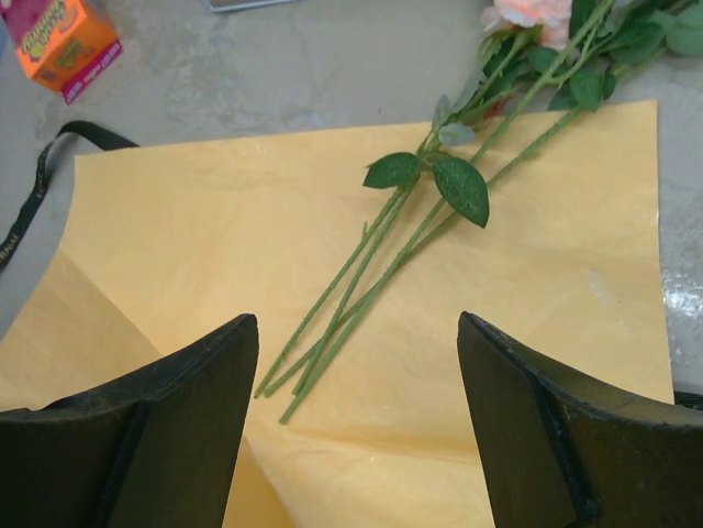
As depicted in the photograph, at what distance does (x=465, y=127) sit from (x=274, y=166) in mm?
189

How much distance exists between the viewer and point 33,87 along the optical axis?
0.541 meters

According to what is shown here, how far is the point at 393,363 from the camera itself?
354 mm

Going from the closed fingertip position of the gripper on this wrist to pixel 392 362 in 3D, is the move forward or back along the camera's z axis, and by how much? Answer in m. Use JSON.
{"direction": "forward", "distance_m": 0.205}

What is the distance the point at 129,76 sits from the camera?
19.21 inches

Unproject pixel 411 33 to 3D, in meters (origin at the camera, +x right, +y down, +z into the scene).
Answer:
(0.045, -0.210, 0.380)

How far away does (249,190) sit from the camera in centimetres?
41.6

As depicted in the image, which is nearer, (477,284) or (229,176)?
(477,284)

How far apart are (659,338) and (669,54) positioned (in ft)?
0.674

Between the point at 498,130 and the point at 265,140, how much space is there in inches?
8.54

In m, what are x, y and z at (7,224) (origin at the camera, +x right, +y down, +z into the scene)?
(-0.440, -0.057, 0.531)

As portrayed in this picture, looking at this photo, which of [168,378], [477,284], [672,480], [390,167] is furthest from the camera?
[477,284]

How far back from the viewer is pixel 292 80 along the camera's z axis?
16.36 inches

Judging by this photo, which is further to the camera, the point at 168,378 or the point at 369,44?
the point at 369,44

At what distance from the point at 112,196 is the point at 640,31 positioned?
50.5 centimetres

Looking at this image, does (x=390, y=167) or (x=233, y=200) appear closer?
(x=390, y=167)

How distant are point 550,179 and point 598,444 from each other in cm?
30.3

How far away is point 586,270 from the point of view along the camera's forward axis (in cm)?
31.5

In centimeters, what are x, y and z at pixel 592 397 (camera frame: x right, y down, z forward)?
(4.1, 2.2, 7.5)

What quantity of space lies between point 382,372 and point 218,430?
0.258 meters

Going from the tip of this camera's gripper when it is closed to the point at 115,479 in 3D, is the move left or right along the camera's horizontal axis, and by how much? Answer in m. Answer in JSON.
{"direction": "left", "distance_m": 0.035}

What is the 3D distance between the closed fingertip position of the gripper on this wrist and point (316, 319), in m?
0.235

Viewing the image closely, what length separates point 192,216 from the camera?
43.6cm

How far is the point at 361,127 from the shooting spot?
0.386 m

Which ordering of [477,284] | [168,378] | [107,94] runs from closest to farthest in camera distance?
[168,378] < [477,284] < [107,94]

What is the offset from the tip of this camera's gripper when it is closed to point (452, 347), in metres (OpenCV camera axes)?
(0.074, 0.042, 0.191)

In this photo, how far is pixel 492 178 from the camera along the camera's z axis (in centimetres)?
33.9
